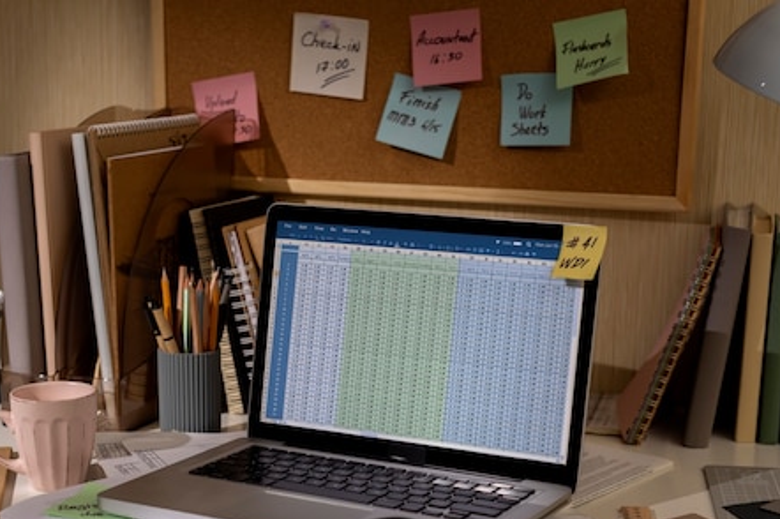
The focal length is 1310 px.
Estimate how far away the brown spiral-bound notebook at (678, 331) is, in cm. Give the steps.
Opposite edges: (719, 227), (621, 440)
True size ≈ 26.8 cm
Size in pixels = sqrt((719 - 621)^2 + (440 - 227)^2) = 234 px
Depth = focal length * true size / size in pixels = 1310 * 26.8 / 234 = 150.0 cm
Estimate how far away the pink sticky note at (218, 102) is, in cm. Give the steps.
Opposite edges: (237, 73), (237, 143)
True size ≈ 9.2 cm
Size in pixels = 143 - 73 = 70 px
Depth = focal length * true size / size in pixels = 1310 * 9.2 / 70 = 172.2 cm
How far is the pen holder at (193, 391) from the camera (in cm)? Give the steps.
Opposite edges: (189, 353), (189, 432)
True size ≈ 9.0 cm
Size in pixels = 432 - 353 = 79 px
Depth = focal length * true size / size in pixels = 1310 * 9.0 / 79 = 149.2 cm
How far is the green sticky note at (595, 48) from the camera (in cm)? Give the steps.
Opposite edges: (625, 9), (556, 87)
True size ≈ 12.5 cm
Size in pixels = sqrt((625 - 556)^2 + (87 - 9)^2) = 104 px
Depth = focal length * true size / size in pixels = 1310 * 12.5 / 104 = 157.5 cm
